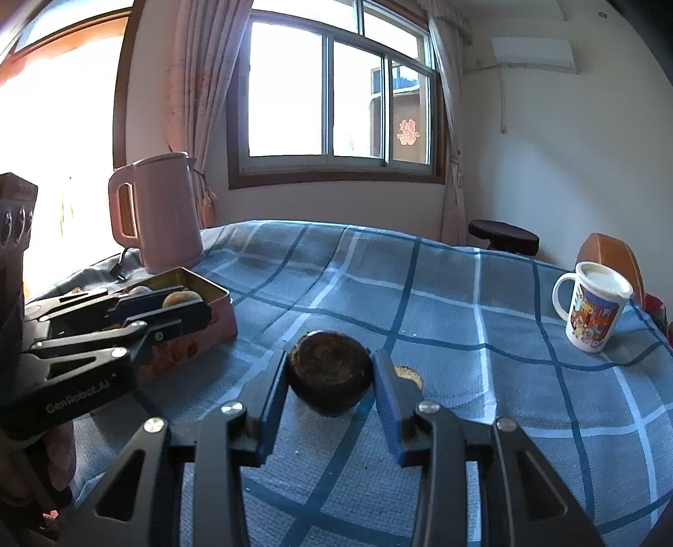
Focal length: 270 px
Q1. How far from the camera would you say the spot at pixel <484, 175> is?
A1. 212.8 centimetres

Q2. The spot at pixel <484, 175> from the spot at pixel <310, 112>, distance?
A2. 171.9 centimetres

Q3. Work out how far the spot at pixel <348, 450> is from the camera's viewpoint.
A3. 15.2 centimetres

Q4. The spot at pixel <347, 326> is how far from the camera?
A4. 29.1 centimetres

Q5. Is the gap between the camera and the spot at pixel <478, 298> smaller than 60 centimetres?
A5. yep

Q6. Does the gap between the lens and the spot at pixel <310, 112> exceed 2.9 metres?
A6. nope

